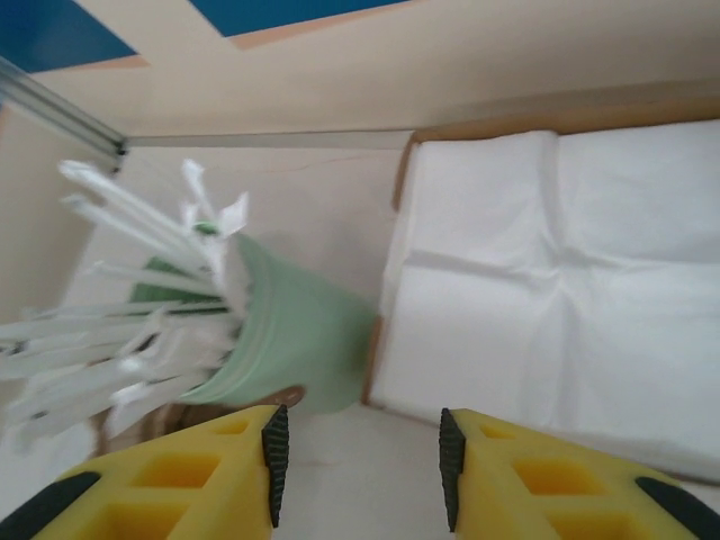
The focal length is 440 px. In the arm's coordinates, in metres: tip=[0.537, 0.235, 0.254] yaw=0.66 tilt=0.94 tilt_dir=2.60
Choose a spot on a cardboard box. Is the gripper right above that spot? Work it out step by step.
Cardboard box: at (650, 113)
Going straight down, the gripper lands at: (508, 441)
Error right in the image ≈ 0.108 m
Error up in the image ≈ 0.191 m
Image right, in the arm's axes = (cos(yaw), sin(yaw)) = (cos(0.66), sin(0.66)) = (0.790, 0.613)
Image up, in the arm's axes = (-sin(yaw), cos(yaw)) = (-0.613, 0.790)
Move = error right × image right + error up × image up = 0.108 × (0.790, 0.613) + 0.191 × (-0.613, 0.790) = (-0.032, 0.217) m
Goal = tip + move = (0.537, 0.235) + (-0.032, 0.217) = (0.505, 0.452) m
Distance to move = √((-0.032)² + 0.217²) = 0.219 m
Lined up (within 0.02 m)? 0.219 ≥ 0.02, so no
